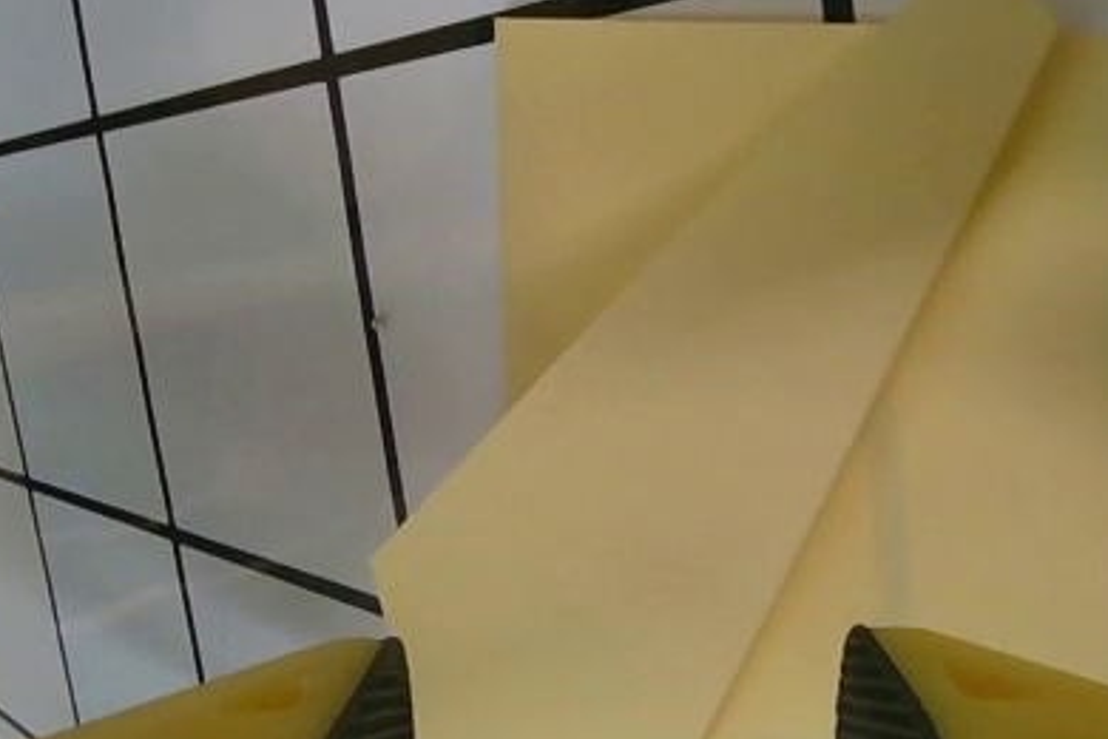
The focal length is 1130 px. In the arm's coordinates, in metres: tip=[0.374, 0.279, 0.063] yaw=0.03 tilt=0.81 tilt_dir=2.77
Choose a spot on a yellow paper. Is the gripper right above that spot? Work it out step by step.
Yellow paper: at (580, 655)
Spot straight below the gripper: (924, 518)
Gap right in the picture ≈ -0.048 m
Gap up in the picture ≈ -0.032 m
Picture right, in the arm's axes = (cos(yaw), sin(yaw)) = (cos(0.03), sin(0.03)) = (1.000, 0.030)
Picture up, in the arm's axes = (-sin(yaw), cos(yaw)) = (-0.030, 1.000)
Move = gap right × picture right + gap up × picture up = -0.048 × (1.000, 0.030) + (-0.032) × (-0.030, 1.000) = (-0.047, -0.033) m
Goal = tip + move = (0.374, 0.279) + (-0.047, -0.033) = (0.327, 0.246) m
Distance to move = √((-0.047)² + (-0.033)²) = 0.057 m
Lined up (within 0.02 m)? 0.057 ≥ 0.02, so no
